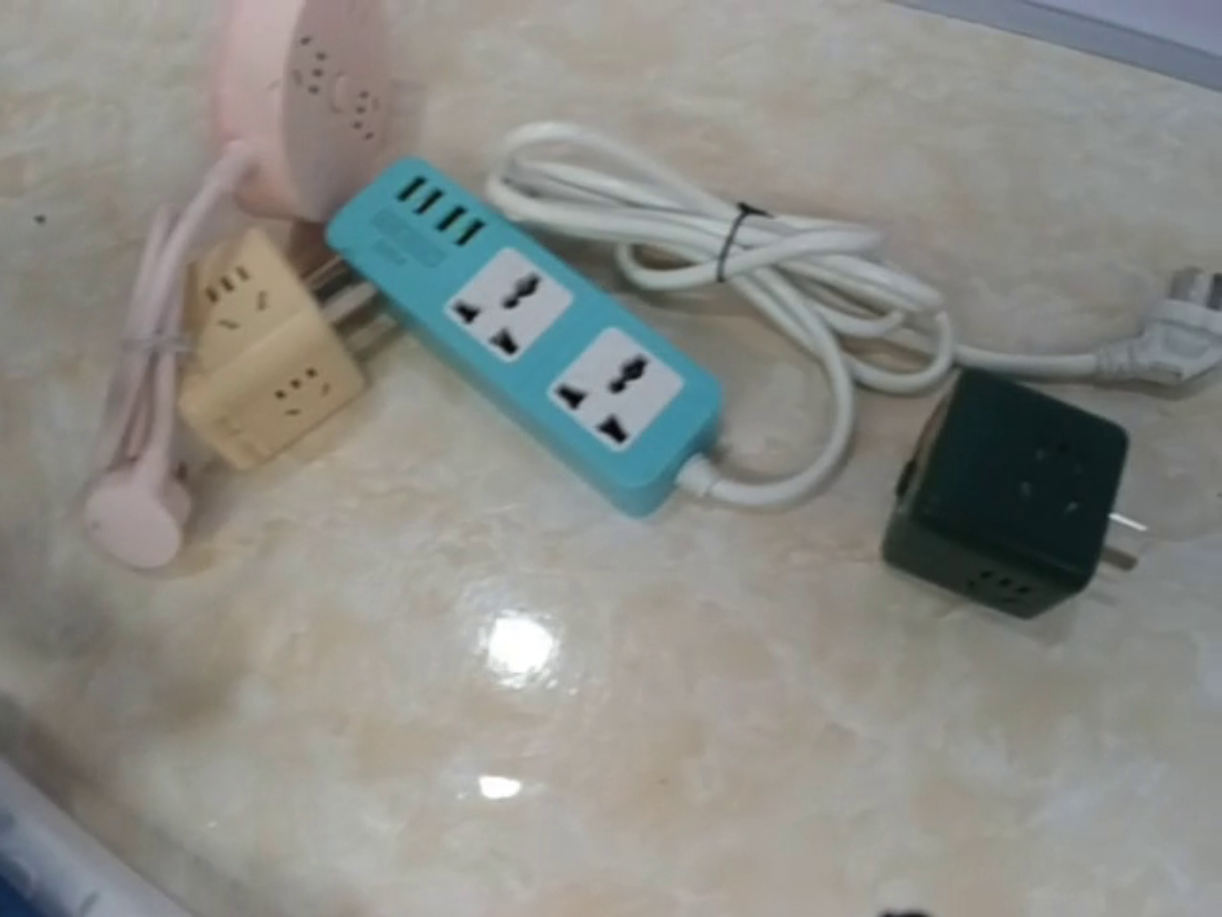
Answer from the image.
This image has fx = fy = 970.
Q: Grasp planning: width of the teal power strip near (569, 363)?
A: 5.2 cm
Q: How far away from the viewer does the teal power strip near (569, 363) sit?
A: 32.4 cm
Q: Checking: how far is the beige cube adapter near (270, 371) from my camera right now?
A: 30.7 cm
